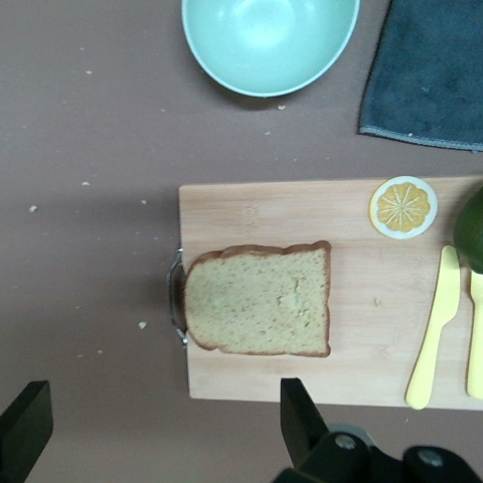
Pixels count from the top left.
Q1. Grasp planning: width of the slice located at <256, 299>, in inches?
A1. About 5.4 inches across.

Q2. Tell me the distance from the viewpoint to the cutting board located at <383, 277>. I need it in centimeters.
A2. Looks like 37.6 centimeters.

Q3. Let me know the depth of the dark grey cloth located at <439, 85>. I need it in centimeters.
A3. I'd say 33.6 centimeters.

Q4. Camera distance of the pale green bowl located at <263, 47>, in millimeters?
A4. 341 millimeters from the camera.

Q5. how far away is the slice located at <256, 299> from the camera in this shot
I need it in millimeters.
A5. Approximately 381 millimeters.

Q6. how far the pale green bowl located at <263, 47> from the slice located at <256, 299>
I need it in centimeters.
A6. About 23.1 centimeters apart.

